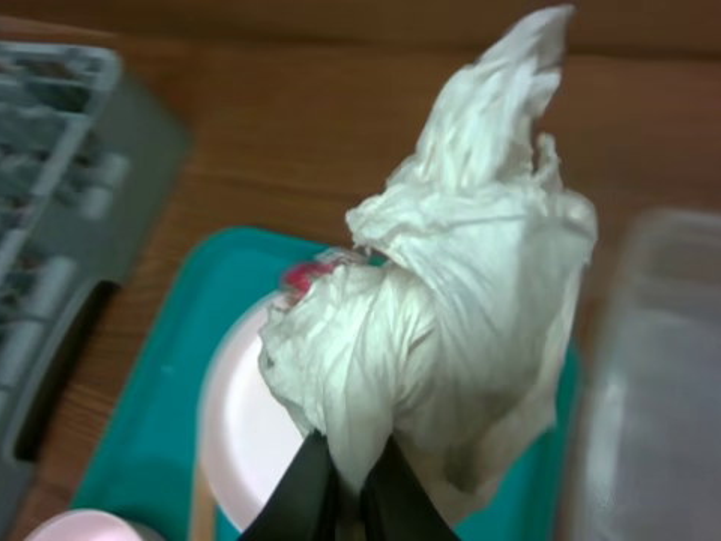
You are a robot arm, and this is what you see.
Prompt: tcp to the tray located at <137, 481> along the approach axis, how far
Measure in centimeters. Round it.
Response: 19 centimeters

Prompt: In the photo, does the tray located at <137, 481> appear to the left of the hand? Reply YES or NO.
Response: YES

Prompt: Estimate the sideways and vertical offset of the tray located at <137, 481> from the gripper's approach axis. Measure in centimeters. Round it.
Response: left 16 centimeters, then down 22 centimeters

